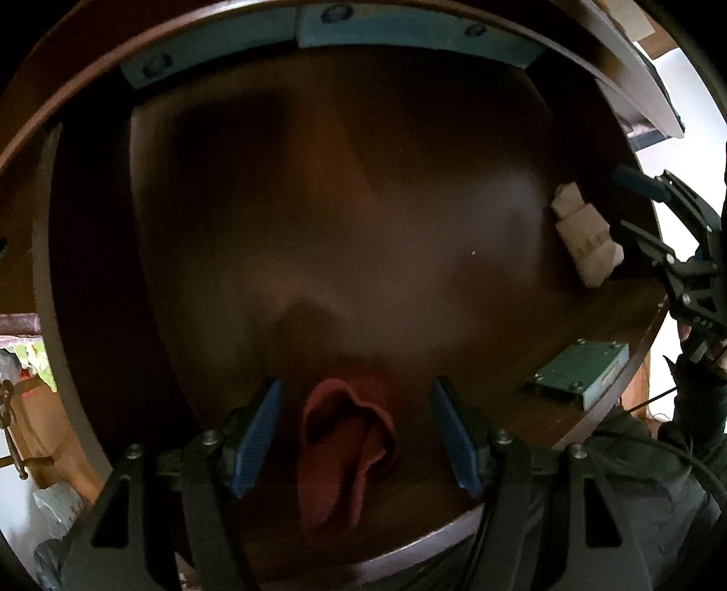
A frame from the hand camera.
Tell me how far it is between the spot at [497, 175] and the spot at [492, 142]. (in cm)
Around 3.0 centimeters.
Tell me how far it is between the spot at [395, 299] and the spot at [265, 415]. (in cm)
Around 8.8 centimeters.
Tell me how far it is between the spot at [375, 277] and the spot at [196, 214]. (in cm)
Around 10.5 centimeters.
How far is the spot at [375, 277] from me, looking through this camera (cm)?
I'd estimate 14.5 centimeters.
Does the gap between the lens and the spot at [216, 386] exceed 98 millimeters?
Yes.
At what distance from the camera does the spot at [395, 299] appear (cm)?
It's roughly 14.7 centimeters from the lens.
